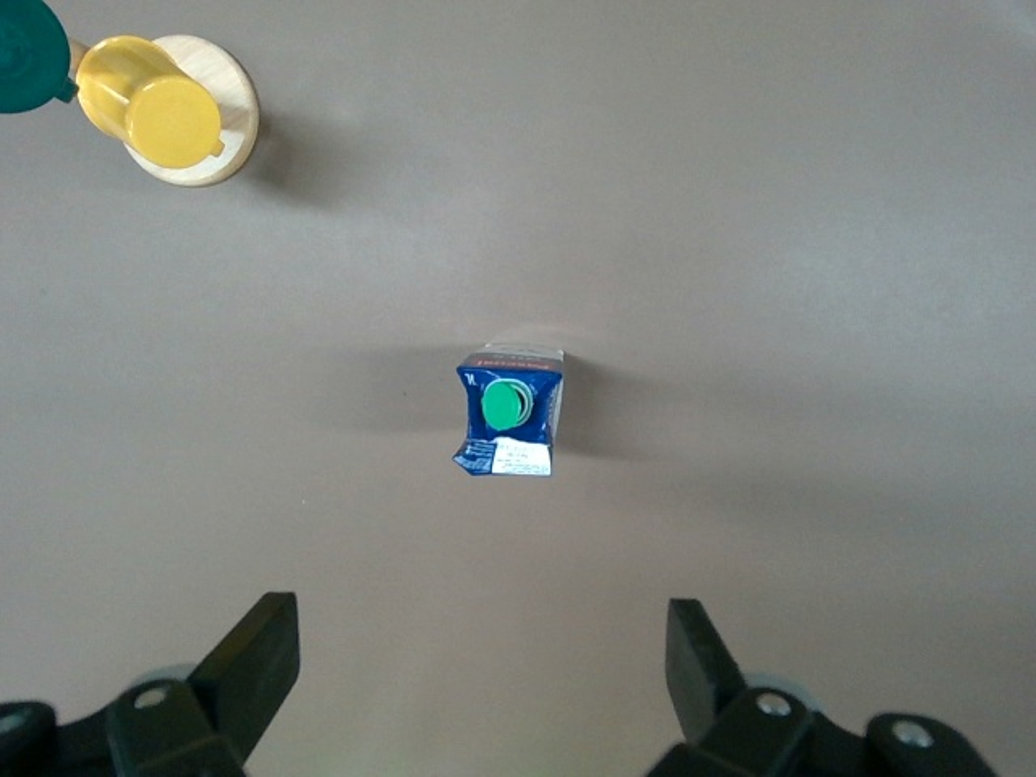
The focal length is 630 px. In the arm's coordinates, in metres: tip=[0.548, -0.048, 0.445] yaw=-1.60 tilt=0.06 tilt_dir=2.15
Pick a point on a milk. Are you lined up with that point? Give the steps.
Milk: at (510, 413)
Going straight down, the gripper lands at: (526, 442)
Offset right in the picture ≈ -0.010 m
Offset up in the picture ≈ 0.021 m
Picture right, in the arm's axes = (cos(yaw), sin(yaw)) = (cos(-1.60), sin(-1.60)) = (-0.029, -1.000)
Picture up, in the arm's axes = (-sin(yaw), cos(yaw)) = (1.000, -0.029)
Move = offset right × picture right + offset up × picture up = -0.010 × (-0.029, -1.000) + 0.021 × (1.000, -0.029) = (0.021, 0.009) m
Target = tip + move = (0.548, -0.048) + (0.021, 0.009) = (0.569, -0.039) m
Distance to move = √(0.021² + 0.009²) = 0.023 m
Lined up (within 0.02 m)? 0.023 ≥ 0.02, so no
